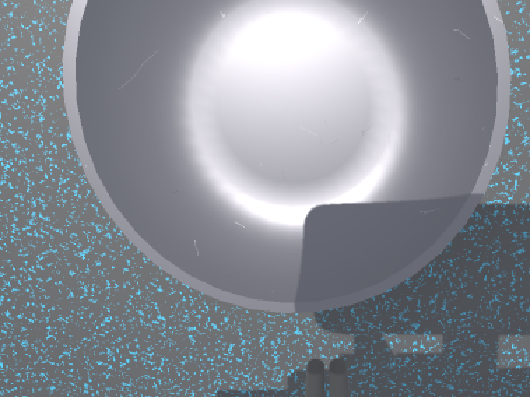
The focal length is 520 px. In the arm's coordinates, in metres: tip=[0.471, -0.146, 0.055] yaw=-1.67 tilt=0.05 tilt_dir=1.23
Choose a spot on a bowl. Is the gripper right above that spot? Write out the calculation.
Bowl: pixel (287, 105)
Going straight down, the gripper lands at: (334, 288)
Error right in the picture ~ -0.012 m
Error up in the picture ~ 0.055 m
Picture right, in the arm's axes = (cos(yaw), sin(yaw)) = (cos(-1.67), sin(-1.67)) = (-0.099, -0.995)
Picture up, in the arm's axes = (-sin(yaw), cos(yaw)) = (0.995, -0.099)
Move = error right * picture right + error up * picture up = -0.012 * (-0.099, -0.995) + 0.055 * (0.995, -0.099) = (0.056, 0.006) m
Target = tip + move = (0.471, -0.146) + (0.056, 0.006) = (0.527, -0.140) m
Distance to move = sqrt(0.056**2 + 0.006**2) = 0.056 m
Lined up (within 0.02 m)? 0.056 >= 0.02, so no
